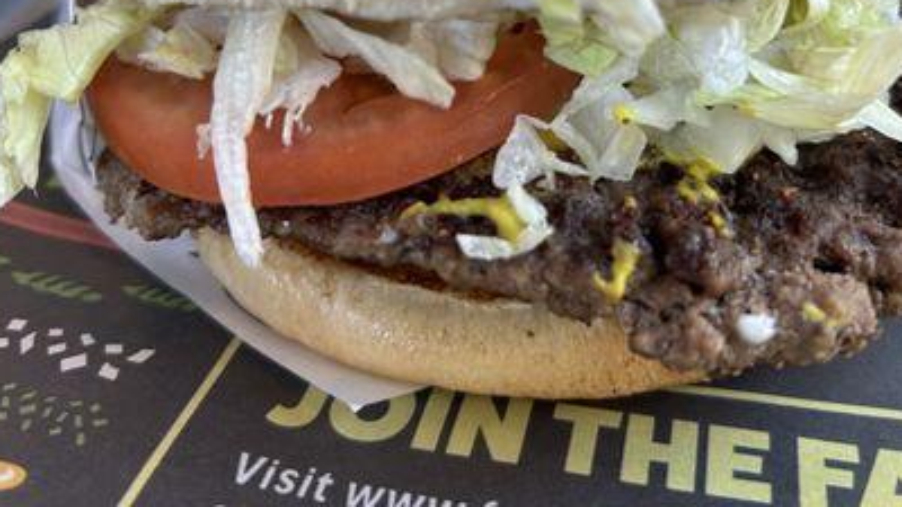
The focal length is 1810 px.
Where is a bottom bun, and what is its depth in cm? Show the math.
Position in the image: (431, 327)
Edges: (206, 264), (697, 377)
Span in pixels = sqrt((697 - 206)^2 + (377 - 264)^2) = 504 px
Physical span: about 6.9 cm
Distance from the camera = focal length * physical span / span in pixels = 1810 * 6.9 / 504 = 24.8 cm
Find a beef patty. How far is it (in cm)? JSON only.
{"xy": [686, 242], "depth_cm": 23.2}
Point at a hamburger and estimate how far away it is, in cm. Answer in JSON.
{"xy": [526, 37], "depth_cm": 24.7}
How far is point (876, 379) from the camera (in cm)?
25.6
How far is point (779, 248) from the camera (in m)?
0.24
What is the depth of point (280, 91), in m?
0.24
